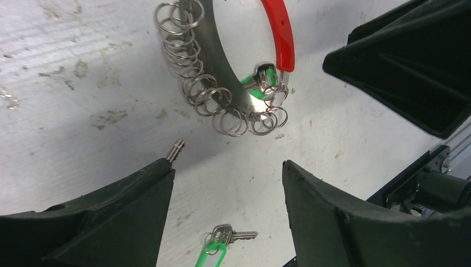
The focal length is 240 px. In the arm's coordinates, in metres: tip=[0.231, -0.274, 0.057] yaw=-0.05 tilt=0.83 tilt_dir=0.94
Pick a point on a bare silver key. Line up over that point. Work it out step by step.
Bare silver key: at (179, 144)
Going straight down, the gripper lands at: (196, 146)
Offset right in the image ≈ -0.014 m
Offset up in the image ≈ 0.003 m
Image right, in the arm's axes = (cos(yaw), sin(yaw)) = (cos(-0.05), sin(-0.05)) = (0.999, -0.050)
Image up, in the arm's axes = (-sin(yaw), cos(yaw)) = (0.050, 0.999)
Move = offset right × image right + offset up × image up = -0.014 × (0.999, -0.050) + 0.003 × (0.050, 0.999) = (-0.014, 0.004) m
Goal = tip + move = (0.231, -0.274) + (-0.014, 0.004) = (0.217, -0.270) m
Length of the move = √((-0.014)² + 0.004²) = 0.015 m
Lined up already (within 0.02 m)? 0.015 < 0.02, so yes
